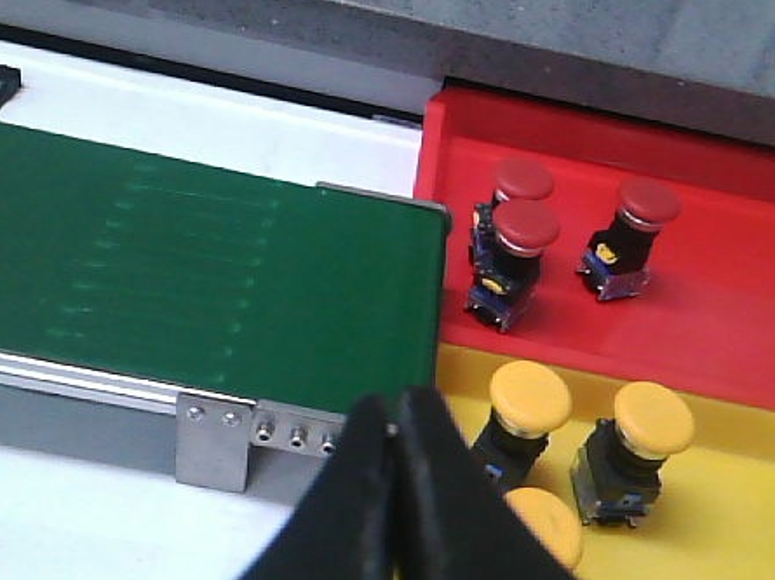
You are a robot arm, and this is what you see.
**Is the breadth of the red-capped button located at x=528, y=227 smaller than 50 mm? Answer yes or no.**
Yes.

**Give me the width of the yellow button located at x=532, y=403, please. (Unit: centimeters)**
Approximately 3.7 cm.

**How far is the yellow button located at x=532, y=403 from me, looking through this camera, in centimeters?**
Maybe 38.6 cm.

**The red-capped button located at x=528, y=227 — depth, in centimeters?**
The red-capped button located at x=528, y=227 sits about 47.8 cm away.

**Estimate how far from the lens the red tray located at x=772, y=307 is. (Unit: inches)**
Roughly 22.7 in from the viewpoint.

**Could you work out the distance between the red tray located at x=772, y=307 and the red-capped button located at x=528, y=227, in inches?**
Just about 8.3 in.

